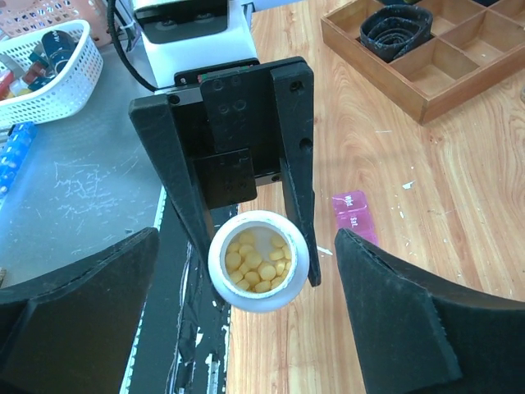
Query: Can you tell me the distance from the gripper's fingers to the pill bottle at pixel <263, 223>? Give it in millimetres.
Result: approximately 11 millimetres
